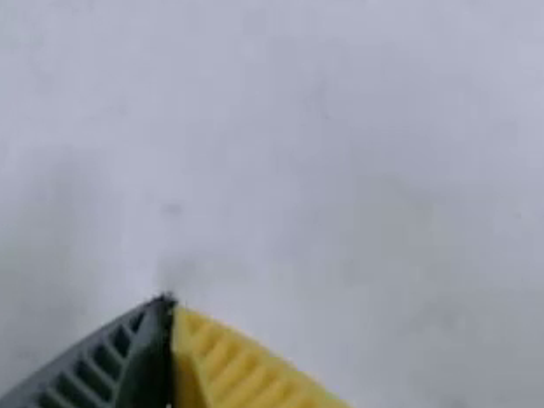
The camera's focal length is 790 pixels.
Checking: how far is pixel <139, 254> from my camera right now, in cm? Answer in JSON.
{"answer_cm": 16.1}
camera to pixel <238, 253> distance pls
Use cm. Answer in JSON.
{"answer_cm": 16.3}
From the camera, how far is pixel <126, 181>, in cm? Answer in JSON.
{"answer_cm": 16.4}
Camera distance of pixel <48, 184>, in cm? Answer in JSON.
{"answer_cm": 16.2}
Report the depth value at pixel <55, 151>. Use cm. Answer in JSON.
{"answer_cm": 16.4}
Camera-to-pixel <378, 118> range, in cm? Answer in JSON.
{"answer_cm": 17.5}
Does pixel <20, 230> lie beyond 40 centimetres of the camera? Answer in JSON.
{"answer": false}
